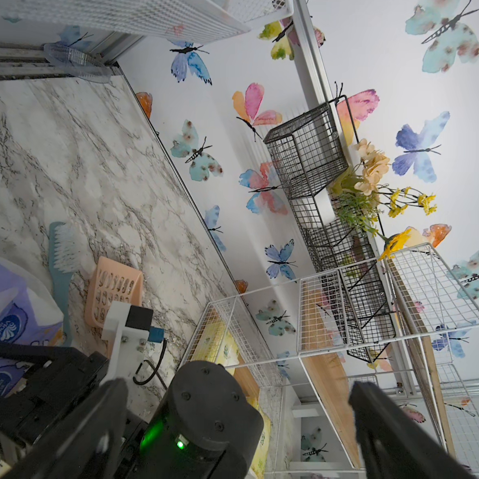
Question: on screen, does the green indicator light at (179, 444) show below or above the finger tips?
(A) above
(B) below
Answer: B

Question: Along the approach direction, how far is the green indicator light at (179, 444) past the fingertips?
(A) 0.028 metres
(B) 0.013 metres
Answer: A

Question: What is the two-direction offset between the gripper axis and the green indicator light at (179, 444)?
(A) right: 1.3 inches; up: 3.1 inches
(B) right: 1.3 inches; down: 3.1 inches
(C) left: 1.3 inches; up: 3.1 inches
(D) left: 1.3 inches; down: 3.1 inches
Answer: D

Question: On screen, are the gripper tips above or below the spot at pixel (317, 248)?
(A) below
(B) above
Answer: A

